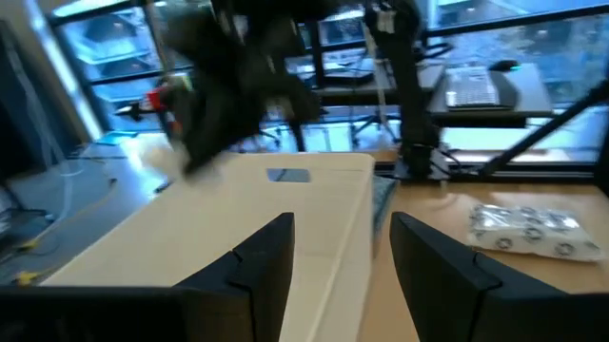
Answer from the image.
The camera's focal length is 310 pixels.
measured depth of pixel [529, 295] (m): 0.05
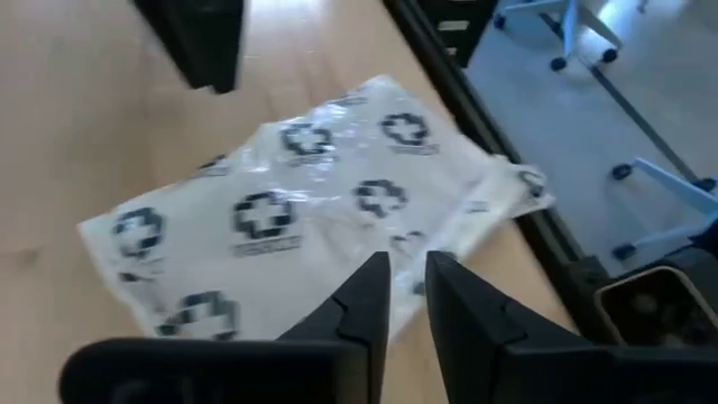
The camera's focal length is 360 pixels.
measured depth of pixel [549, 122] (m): 1.61
